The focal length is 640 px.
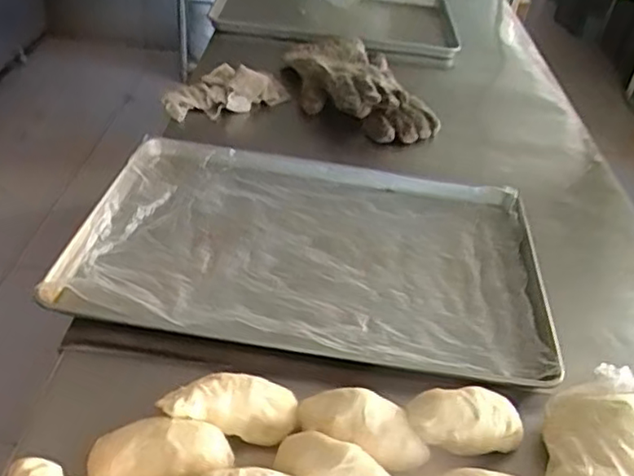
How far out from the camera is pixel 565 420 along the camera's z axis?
0.64m

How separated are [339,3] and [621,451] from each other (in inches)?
56.71

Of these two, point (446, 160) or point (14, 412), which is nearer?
point (446, 160)

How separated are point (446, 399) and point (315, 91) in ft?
2.46

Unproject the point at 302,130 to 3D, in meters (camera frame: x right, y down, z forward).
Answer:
(-0.028, -0.212, 1.261)

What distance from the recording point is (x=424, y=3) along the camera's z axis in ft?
5.78

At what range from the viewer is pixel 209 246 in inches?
34.03

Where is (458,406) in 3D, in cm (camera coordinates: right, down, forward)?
(13.7, 16.3, 62.3)

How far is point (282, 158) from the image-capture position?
3.415ft

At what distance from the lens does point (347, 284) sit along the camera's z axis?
83.4 cm

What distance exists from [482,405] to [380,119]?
0.66 meters

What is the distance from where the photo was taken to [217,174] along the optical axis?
1012mm

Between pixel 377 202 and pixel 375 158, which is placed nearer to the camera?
pixel 377 202

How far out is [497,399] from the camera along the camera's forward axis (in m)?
0.65

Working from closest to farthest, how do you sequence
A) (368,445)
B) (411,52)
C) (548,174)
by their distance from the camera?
(368,445) < (548,174) < (411,52)

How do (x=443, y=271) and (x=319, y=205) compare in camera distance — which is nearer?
(x=443, y=271)

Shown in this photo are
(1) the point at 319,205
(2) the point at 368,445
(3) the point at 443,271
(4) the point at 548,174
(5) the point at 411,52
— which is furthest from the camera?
(5) the point at 411,52

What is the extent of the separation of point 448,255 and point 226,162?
38.1cm

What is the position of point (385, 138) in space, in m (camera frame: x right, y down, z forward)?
(0.126, -0.183, 1.174)

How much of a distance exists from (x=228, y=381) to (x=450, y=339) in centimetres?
28.7

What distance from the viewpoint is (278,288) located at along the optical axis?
0.81 meters

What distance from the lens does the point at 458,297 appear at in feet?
2.74

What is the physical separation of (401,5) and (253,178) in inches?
38.47
